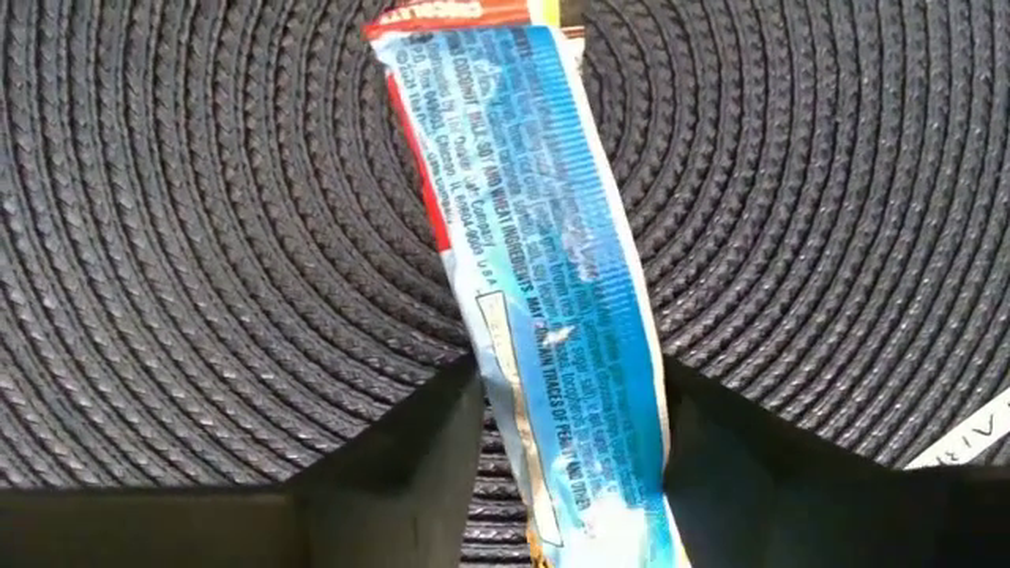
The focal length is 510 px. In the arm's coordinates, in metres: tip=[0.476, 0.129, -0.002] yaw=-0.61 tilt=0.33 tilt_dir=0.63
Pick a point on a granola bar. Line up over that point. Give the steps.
Granola bar: at (543, 300)
Going straight down, the gripper lands at: (562, 372)
Error right in the image ≈ -0.008 m
Error up in the image ≈ 0.016 m
Image right, in the arm's axes = (cos(yaw), sin(yaw)) = (cos(-0.61), sin(-0.61)) = (0.820, -0.573)
Image up, in the arm's axes = (-sin(yaw), cos(yaw)) = (0.573, 0.820)
Move = error right · image right + error up · image up = -0.008 · (0.820, -0.573) + 0.016 · (0.573, 0.820) = (0.003, 0.018) m
Target = tip + move = (0.476, 0.129) + (0.003, 0.018) = (0.479, 0.147) m
Distance to move = √(0.003² + 0.018²) = 0.018 m
Lined up before the move (within 0.02 m)? 0.018 < 0.02, so yes
